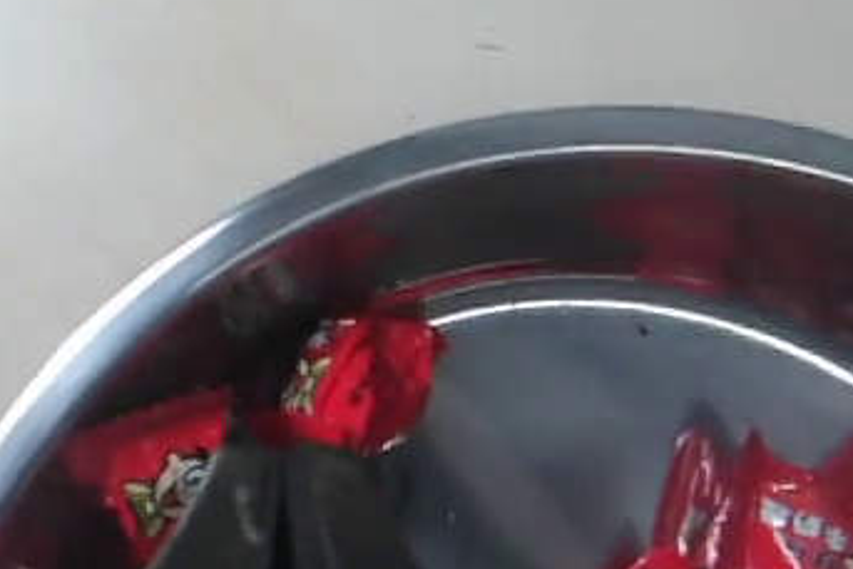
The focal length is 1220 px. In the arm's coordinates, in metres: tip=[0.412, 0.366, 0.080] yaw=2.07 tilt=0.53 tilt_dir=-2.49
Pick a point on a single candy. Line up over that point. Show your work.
Single candy: pixel (356, 378)
Spot straight below the gripper: (325, 484)
Gap right in the image: about 0.006 m
Gap up in the image: about 0.017 m
Image right, in the arm's axes = (cos(yaw), sin(yaw)) = (cos(2.07), sin(2.07)) = (-0.479, 0.878)
Image up, in the arm's axes = (-sin(yaw), cos(yaw)) = (-0.878, -0.479)
Move = gap right * image right + gap up * image up = 0.006 * (-0.479, 0.878) + 0.017 * (-0.878, -0.479) = (-0.018, -0.003) m
New position = tip + move = (0.412, 0.366) + (-0.018, -0.003) = (0.394, 0.363) m
Length of the move = sqrt((-0.018)^2 + (-0.003)^2) = 0.018 m
Already lined up (within 0.02 m)? 0.018 < 0.02, so yes
